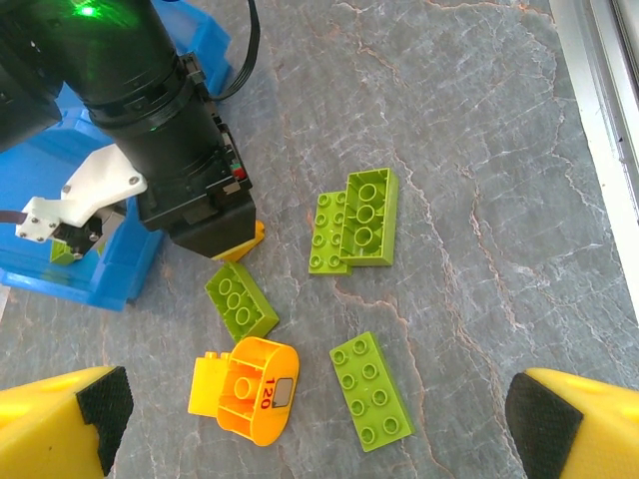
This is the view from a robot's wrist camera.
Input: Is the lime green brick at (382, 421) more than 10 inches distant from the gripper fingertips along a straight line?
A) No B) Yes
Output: A
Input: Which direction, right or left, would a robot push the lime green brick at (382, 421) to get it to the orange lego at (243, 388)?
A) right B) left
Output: B
